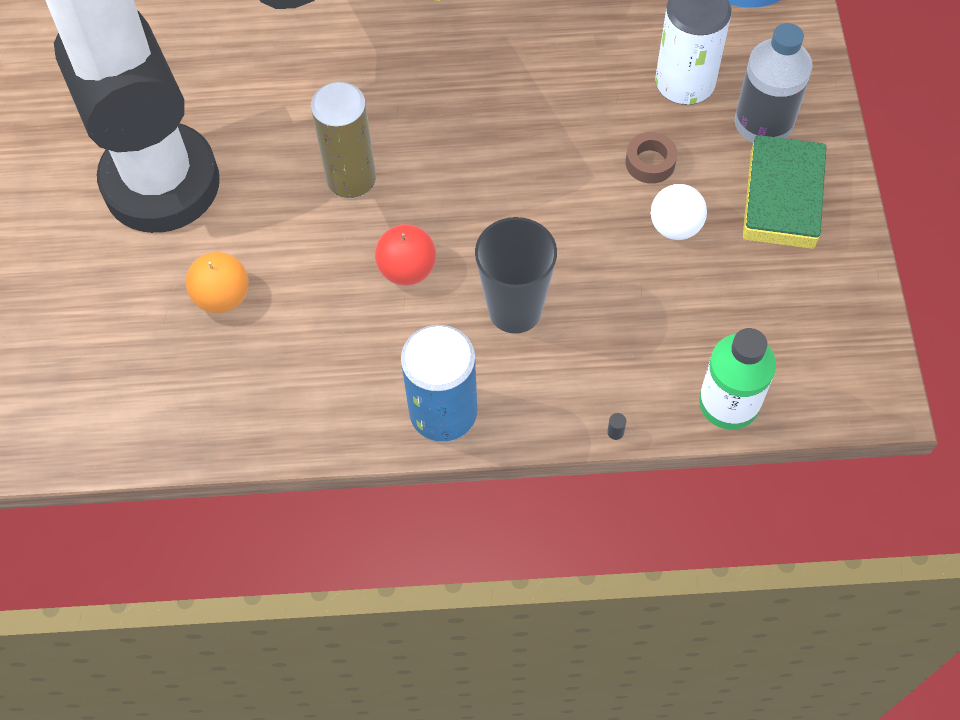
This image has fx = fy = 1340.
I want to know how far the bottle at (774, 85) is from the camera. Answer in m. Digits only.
1.34
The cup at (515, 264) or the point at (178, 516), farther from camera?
point at (178, 516)
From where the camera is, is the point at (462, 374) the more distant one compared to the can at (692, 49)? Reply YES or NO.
NO
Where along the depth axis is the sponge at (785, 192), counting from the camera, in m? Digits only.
1.37
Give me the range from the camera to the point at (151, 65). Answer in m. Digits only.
1.22
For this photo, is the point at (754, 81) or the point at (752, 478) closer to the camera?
point at (754, 81)
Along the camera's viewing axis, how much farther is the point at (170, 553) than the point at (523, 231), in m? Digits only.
0.66
